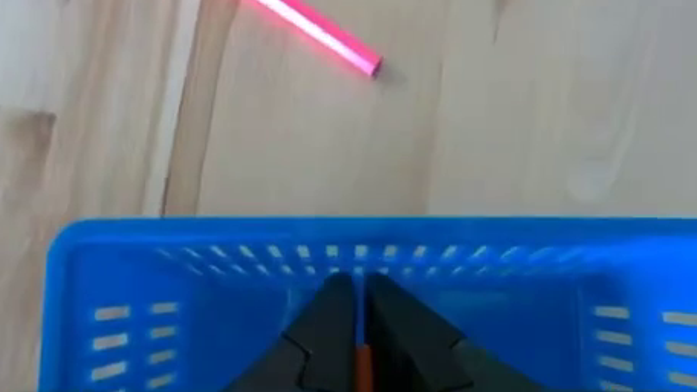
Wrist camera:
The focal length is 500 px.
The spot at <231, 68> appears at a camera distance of 17.0 cm.
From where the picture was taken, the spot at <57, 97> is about 16.7 cm away.
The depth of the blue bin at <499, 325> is 15.5 cm.
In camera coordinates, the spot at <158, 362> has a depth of 13.3 cm.
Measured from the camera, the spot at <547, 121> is 16.8 cm away.
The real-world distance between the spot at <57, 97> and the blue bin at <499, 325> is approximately 16.6 cm.
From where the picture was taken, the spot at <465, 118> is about 16.8 cm away.
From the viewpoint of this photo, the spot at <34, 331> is 15.3 cm away.
